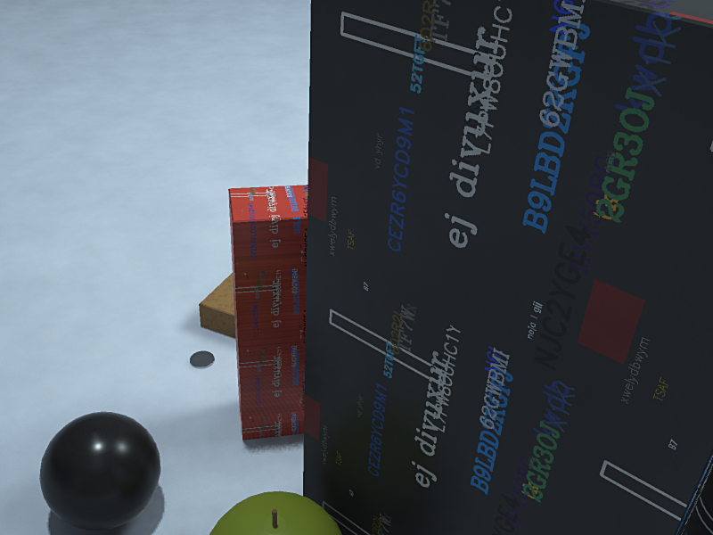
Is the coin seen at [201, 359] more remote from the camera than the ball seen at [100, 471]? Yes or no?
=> Yes
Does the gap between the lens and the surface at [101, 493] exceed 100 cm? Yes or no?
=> No
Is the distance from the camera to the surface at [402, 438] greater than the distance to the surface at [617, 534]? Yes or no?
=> Yes
